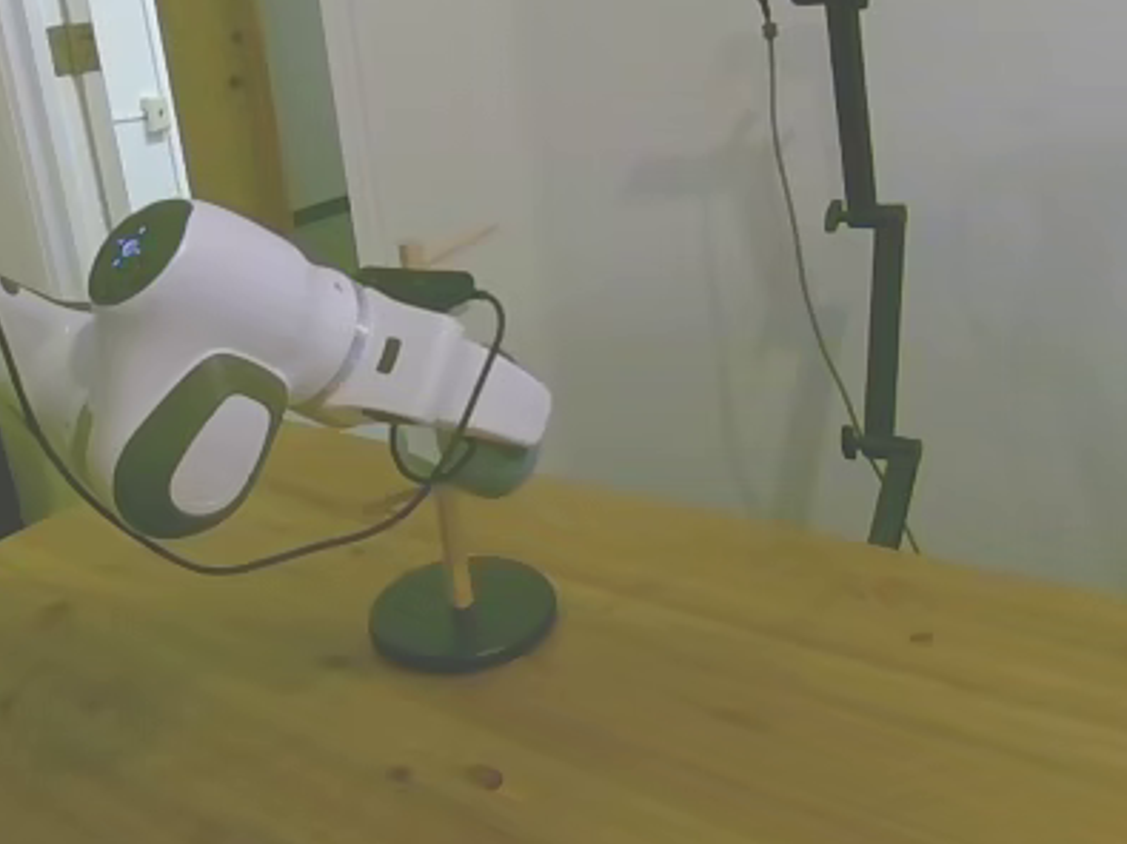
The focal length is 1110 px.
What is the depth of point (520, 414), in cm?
65.6
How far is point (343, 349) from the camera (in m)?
0.633
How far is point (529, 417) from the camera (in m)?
0.661
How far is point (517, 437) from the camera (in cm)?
65.6
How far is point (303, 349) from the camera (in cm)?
62.1
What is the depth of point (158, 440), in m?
0.566
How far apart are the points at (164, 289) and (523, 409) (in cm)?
22.4
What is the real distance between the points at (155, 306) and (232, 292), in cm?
4.1
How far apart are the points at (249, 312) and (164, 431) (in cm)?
7.6
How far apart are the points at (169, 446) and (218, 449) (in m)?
0.026
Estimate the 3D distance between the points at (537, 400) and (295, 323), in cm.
15.7
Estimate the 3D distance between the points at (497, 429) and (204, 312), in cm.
18.5
